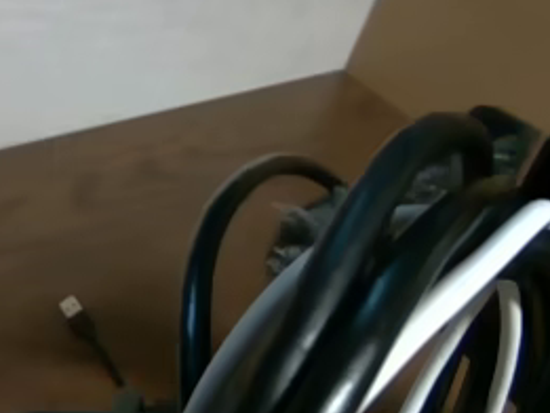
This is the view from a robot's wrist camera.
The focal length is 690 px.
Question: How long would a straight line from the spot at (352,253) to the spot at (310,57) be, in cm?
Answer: 91.9

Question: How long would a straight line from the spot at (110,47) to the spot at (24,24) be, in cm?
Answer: 11.2

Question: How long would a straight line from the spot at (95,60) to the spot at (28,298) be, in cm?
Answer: 25.7

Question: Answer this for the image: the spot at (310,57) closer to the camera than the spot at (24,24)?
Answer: Nope

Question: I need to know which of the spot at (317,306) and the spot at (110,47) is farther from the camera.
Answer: spot at (110,47)

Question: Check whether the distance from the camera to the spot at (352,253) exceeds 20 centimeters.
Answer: Nope

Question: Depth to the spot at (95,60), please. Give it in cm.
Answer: 65.1

